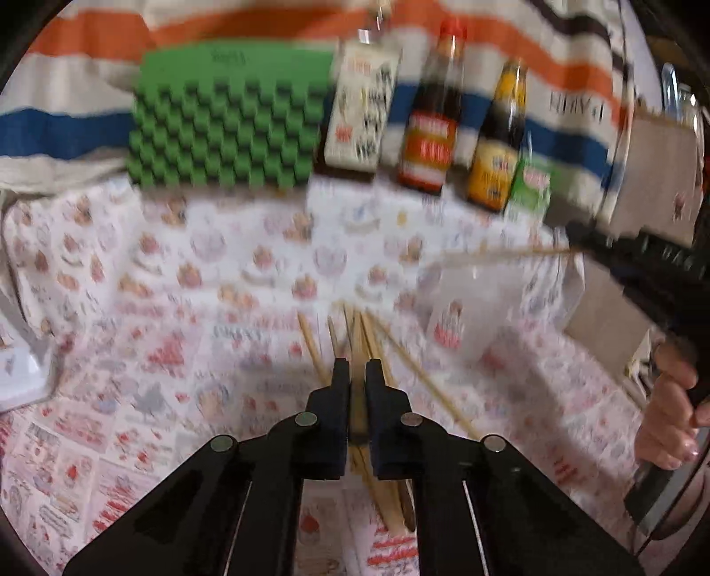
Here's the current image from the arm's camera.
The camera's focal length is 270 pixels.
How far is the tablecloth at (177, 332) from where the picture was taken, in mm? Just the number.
234
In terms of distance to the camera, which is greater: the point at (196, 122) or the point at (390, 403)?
point at (196, 122)
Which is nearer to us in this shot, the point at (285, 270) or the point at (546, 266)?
point at (285, 270)
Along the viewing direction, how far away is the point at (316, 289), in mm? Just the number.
310
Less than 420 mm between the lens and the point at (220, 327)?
Yes
